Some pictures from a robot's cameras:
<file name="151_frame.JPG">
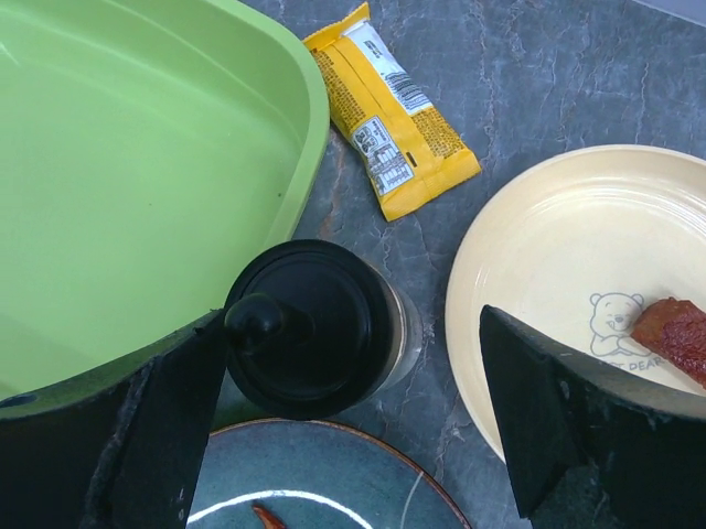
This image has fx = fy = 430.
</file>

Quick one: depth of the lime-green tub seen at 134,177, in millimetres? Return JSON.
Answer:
{"result_mm": 281}
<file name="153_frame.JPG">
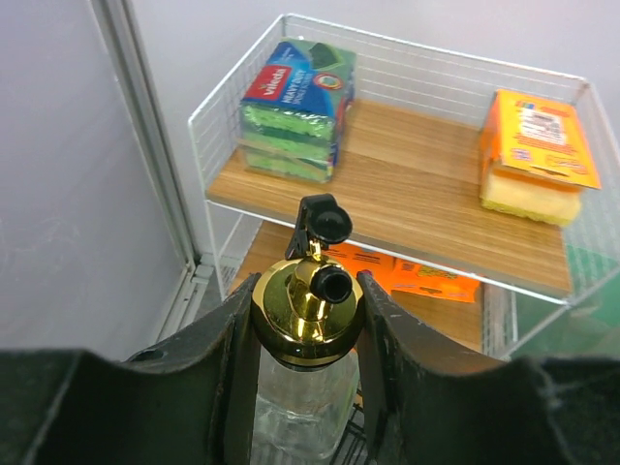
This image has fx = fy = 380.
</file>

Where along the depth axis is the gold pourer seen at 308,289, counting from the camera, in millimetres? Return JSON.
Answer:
{"result_mm": 107}
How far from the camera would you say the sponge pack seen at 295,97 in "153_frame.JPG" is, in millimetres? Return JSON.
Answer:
{"result_mm": 288}
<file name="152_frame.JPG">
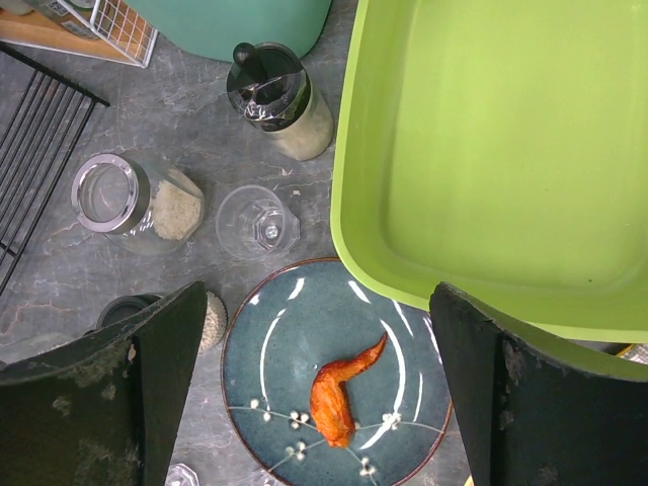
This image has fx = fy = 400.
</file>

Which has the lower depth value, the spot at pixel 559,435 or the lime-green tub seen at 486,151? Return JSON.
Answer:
{"result": "spot at pixel 559,435"}
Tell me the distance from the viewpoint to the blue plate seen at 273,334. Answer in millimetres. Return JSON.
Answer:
{"result_mm": 384}
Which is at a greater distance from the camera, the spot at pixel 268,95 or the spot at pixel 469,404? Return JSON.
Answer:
{"result": "spot at pixel 268,95"}
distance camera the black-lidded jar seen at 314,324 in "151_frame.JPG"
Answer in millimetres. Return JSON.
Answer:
{"result_mm": 114}
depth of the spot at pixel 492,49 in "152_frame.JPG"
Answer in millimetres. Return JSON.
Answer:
{"result_mm": 363}
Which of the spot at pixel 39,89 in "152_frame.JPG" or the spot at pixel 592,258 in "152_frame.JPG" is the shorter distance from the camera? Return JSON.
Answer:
{"result": "spot at pixel 592,258 in \"152_frame.JPG\""}
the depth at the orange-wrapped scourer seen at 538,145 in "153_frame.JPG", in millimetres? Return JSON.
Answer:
{"result_mm": 302}
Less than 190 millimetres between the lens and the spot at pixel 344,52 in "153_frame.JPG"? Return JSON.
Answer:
{"result": false}
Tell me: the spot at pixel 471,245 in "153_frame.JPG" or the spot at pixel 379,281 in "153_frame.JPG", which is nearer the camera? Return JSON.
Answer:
{"result": "spot at pixel 471,245 in \"153_frame.JPG\""}
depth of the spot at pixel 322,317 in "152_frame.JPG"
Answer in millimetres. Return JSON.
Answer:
{"result_mm": 376}
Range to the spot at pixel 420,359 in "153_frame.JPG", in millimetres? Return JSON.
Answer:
{"result_mm": 67}
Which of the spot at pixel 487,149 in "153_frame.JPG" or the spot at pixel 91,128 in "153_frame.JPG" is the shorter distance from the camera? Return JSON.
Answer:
{"result": "spot at pixel 487,149 in \"153_frame.JPG\""}
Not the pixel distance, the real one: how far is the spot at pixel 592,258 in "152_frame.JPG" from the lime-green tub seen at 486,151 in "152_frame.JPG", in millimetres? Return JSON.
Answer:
{"result_mm": 128}
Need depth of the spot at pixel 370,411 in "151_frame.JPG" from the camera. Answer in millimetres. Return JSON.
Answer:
{"result_mm": 247}
